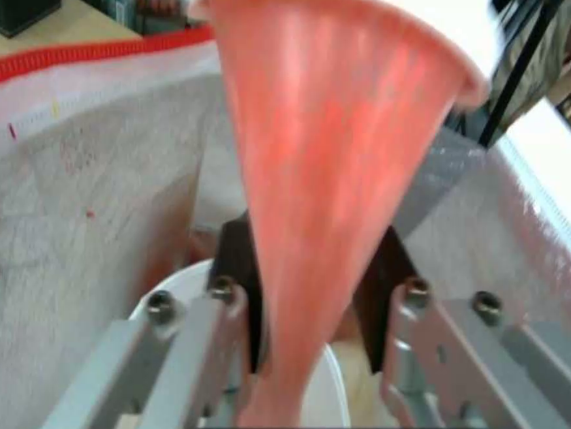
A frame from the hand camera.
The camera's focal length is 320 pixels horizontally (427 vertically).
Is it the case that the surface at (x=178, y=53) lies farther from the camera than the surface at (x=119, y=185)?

no

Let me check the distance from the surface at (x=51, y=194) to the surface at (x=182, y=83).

9.1 centimeters

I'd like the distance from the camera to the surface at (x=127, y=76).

17.7 centimeters

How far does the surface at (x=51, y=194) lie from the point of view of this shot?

17.5 centimeters

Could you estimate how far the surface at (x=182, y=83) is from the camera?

20.7 centimeters

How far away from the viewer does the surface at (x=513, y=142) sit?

22.4 centimeters

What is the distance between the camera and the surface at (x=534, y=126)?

21.6 centimeters

